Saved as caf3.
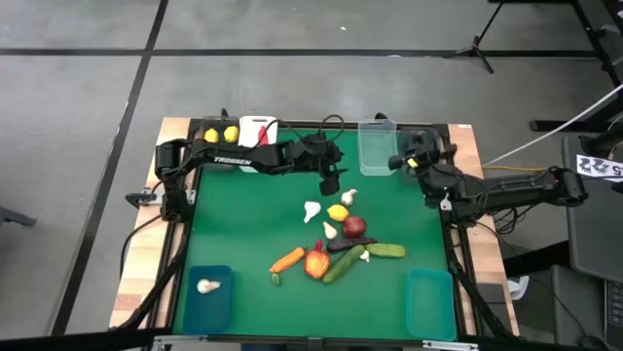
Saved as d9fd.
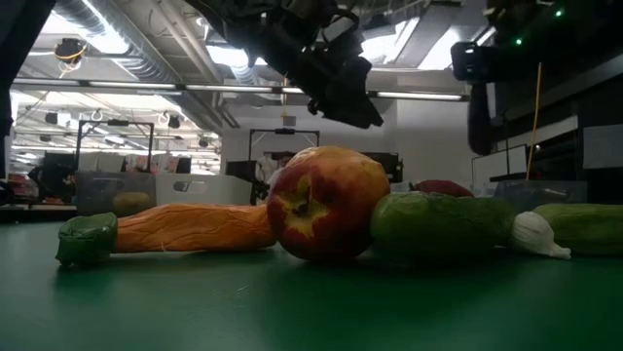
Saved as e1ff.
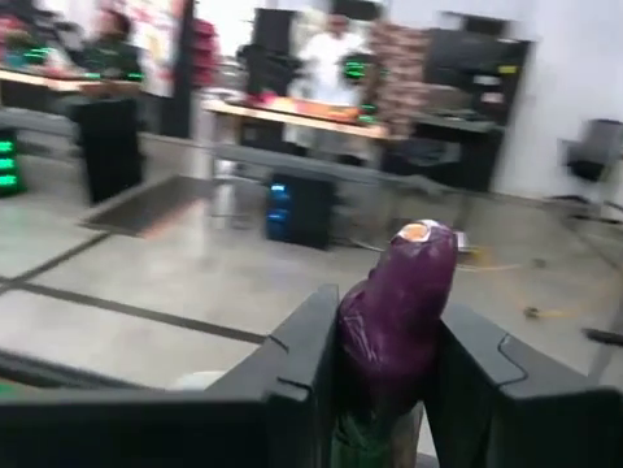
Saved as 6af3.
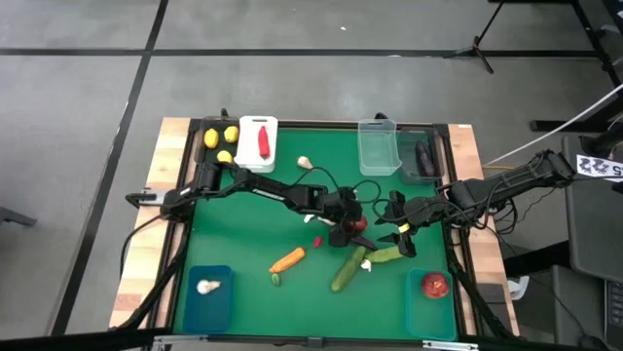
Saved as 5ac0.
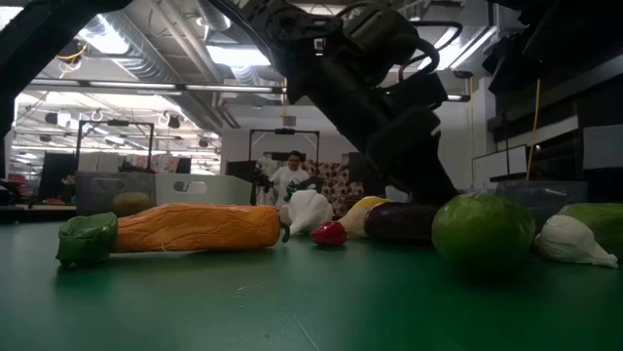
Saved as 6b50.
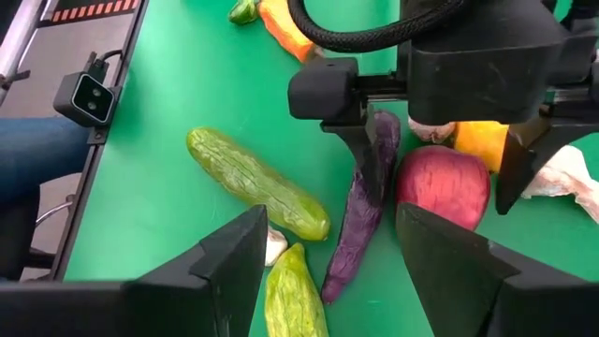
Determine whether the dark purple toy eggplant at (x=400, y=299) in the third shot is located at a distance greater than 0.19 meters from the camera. No
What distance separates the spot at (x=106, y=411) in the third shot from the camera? 0.04 meters
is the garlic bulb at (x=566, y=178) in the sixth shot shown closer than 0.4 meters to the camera Yes
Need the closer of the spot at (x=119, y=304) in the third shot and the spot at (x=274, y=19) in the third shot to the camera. The spot at (x=119, y=304) in the third shot
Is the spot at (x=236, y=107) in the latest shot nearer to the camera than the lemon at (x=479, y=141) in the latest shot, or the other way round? The lemon at (x=479, y=141) in the latest shot
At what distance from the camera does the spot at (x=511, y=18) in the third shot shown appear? 3.77 meters
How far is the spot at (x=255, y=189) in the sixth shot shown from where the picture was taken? 0.25 meters
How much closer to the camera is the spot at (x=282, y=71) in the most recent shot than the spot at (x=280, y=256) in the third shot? 2.33 meters
